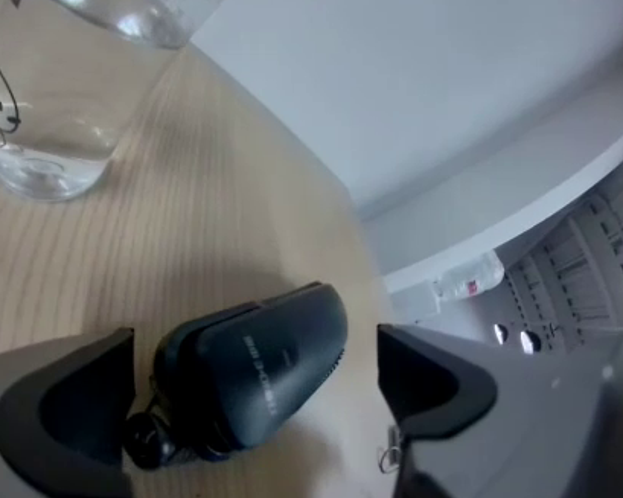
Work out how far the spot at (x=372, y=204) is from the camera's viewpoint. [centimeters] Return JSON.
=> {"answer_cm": 84.2}
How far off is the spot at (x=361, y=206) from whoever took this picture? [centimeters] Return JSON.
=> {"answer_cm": 83.2}
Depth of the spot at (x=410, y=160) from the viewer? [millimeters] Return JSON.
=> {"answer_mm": 683}
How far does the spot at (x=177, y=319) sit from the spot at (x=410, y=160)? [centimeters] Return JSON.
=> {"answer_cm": 75.5}
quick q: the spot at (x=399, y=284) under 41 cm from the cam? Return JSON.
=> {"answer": false}
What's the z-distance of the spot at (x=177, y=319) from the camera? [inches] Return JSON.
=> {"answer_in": 4.4}
